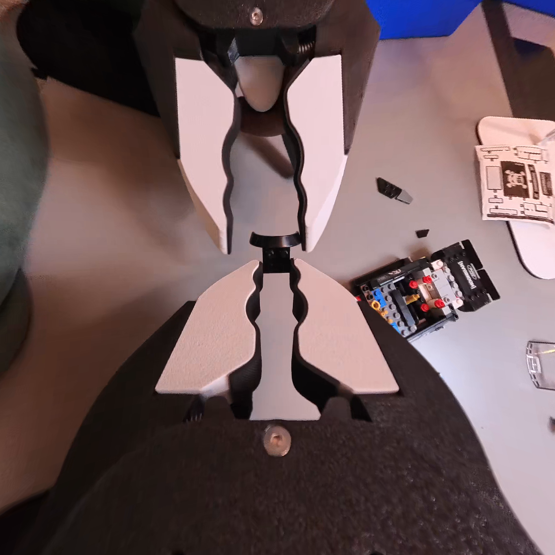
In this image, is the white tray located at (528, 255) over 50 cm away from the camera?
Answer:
no
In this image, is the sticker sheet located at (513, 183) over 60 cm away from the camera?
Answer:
no
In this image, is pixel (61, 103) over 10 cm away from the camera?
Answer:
yes
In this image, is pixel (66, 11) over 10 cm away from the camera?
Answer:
yes
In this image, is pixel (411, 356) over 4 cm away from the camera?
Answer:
yes
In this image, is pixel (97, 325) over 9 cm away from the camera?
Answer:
yes
